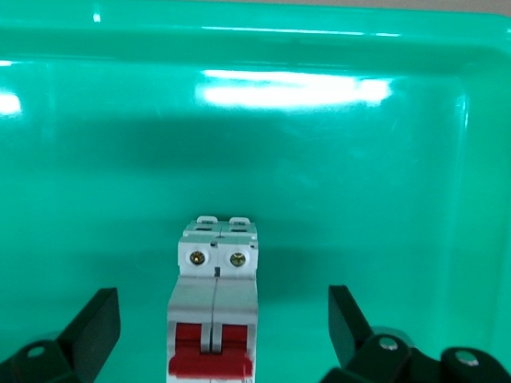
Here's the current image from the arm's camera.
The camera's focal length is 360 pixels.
Q: Where along the depth axis is the breaker, counting from the camera? Report lengths in cm. No need to be exact. Leave out the unit.
A: 14
Q: From the fingertips, how would one move along the gripper's axes to arrive at the green tray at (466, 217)? Report lengths in cm. No need to be exact. Leave out the unit. Count right and down and forward as positive.
A: (+13, -3, +3)
